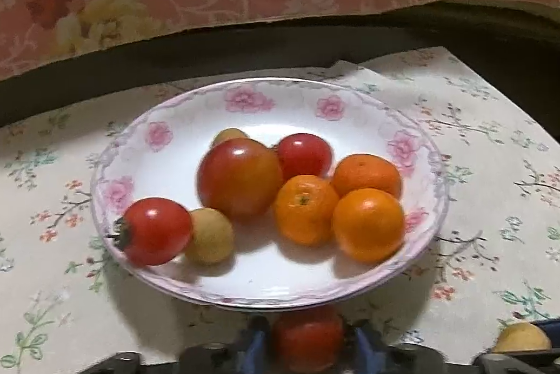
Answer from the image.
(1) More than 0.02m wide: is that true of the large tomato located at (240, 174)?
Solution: yes
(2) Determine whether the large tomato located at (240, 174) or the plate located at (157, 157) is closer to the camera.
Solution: large tomato
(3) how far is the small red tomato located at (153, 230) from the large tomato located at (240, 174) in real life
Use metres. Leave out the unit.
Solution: 0.050
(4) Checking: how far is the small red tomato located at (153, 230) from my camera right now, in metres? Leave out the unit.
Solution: 0.142
